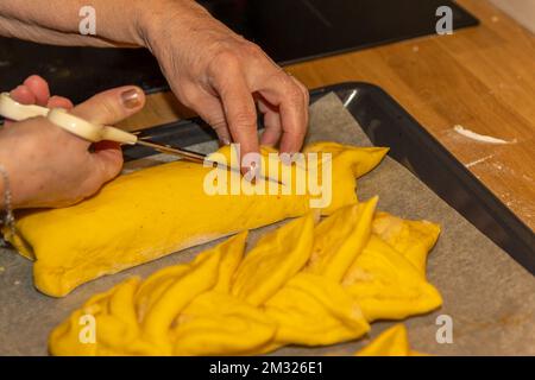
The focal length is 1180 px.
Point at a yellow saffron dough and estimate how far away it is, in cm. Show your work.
Position in the image: (257, 295)
Opposite edges: (50, 337), (417, 270)
Span in the image = sqrt((417 - 50)**2 + (337 - 270)**2) = 373 px
True span ~ 28.0 cm
Distance = focal length * true span / span in the image = 1180 * 28.0 / 373 = 88.6 cm
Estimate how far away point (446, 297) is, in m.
0.931
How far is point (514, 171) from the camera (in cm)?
104.9
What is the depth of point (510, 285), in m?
0.933
